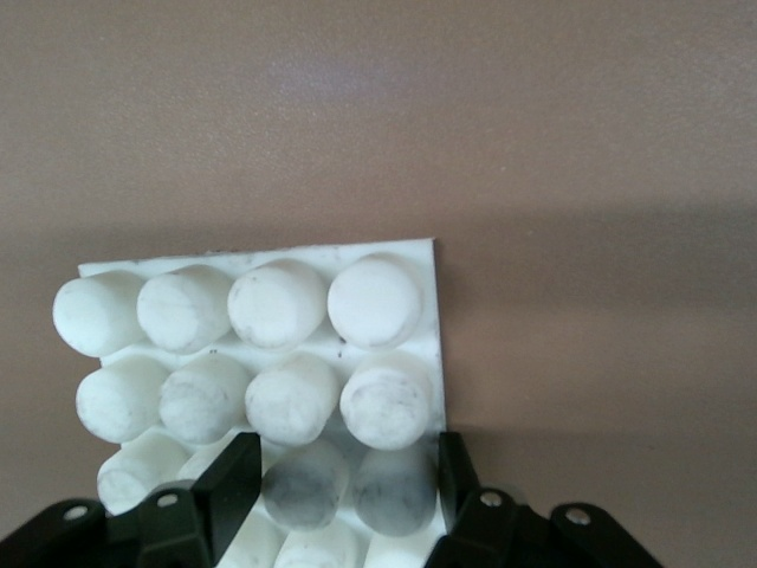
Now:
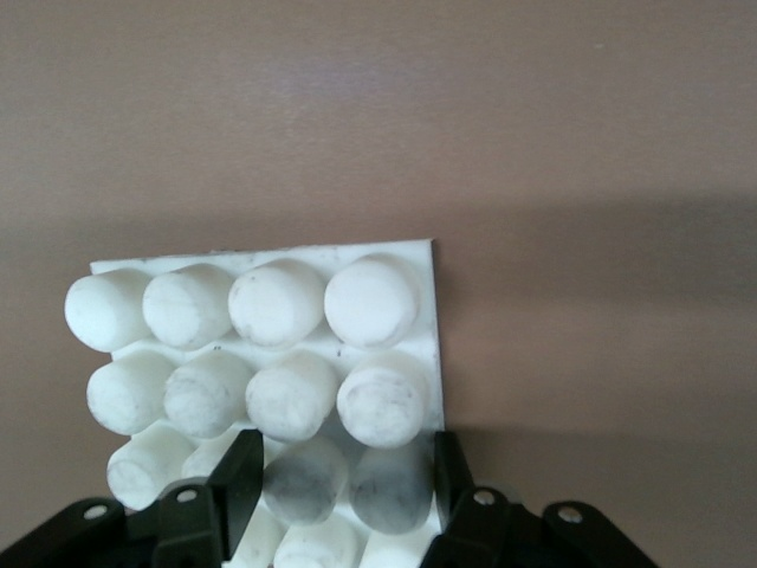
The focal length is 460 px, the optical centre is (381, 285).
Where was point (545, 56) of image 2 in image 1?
[65, 47]
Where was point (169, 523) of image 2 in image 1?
on the gripper
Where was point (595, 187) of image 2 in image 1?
[121, 156]
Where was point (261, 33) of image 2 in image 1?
out of view
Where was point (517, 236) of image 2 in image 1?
[77, 198]
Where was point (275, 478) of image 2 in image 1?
moved
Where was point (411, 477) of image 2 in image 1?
moved
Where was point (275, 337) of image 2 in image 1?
moved
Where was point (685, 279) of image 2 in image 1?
[196, 231]
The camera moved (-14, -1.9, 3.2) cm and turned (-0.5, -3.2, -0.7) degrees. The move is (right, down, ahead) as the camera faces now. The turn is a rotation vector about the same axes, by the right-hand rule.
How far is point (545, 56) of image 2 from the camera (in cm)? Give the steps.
Match in image 1: (65, 47)
Lens distortion: small
With the camera's turn undone = (65, 47) rotated by (0.5, 3.2, 0.7) degrees = (103, 47)
Disparity in x = 103 - 545 = -442 px
Pixels from centre = 103 - 381 = -278 px
Depth = (focal length * move right - pixels from centre * move ahead) / disparity = (460 * (-14) - (-278) * 3.2) / (-442) = (-6440 - (-889.6)) / (-442) = -5550.4 / (-442) = 12.6 cm
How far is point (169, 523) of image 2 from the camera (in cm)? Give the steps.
Match in image 1: it moves with the camera, so can't triangulate
Estimated depth ≈ 10.4 cm
